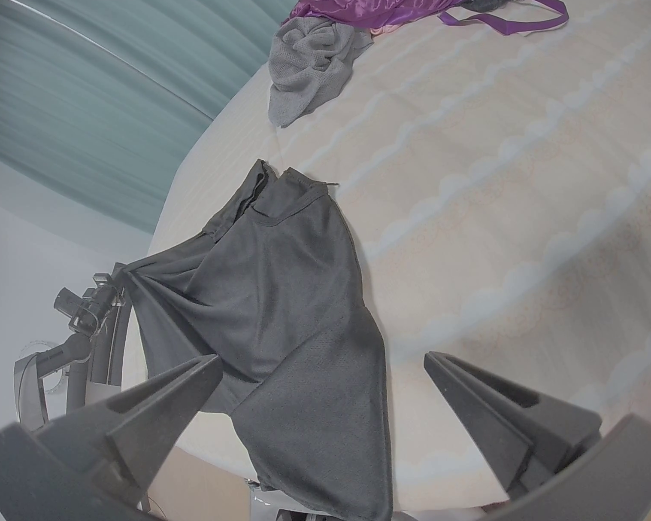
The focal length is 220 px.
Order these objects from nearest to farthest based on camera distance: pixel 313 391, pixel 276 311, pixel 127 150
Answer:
pixel 313 391, pixel 276 311, pixel 127 150

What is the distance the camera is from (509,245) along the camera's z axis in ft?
0.361

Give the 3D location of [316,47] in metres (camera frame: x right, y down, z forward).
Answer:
(-0.010, -0.326, 0.254)

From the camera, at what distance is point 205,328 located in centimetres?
28.0

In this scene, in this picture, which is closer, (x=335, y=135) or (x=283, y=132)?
(x=335, y=135)

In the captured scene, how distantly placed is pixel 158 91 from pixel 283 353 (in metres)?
1.831

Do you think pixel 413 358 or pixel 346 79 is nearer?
pixel 413 358

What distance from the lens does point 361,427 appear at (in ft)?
0.410

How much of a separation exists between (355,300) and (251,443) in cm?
16.1

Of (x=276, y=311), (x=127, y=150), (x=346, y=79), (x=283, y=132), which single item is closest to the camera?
(x=276, y=311)

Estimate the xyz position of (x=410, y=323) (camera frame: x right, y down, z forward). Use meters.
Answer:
(0.055, 0.041, 0.137)

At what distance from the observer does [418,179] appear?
0.163 m

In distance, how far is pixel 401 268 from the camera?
15.2cm

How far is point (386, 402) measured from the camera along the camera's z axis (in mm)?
126

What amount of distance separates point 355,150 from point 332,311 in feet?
0.542

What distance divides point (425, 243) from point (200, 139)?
54.85 inches

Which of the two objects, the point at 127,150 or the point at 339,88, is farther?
the point at 127,150

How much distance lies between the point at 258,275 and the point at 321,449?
177 mm

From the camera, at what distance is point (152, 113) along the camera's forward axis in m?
1.126

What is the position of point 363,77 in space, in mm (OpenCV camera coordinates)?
(57, -260, 259)

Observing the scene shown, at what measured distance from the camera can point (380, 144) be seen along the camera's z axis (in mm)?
199

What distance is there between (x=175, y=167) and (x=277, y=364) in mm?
2053

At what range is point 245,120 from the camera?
0.552 metres
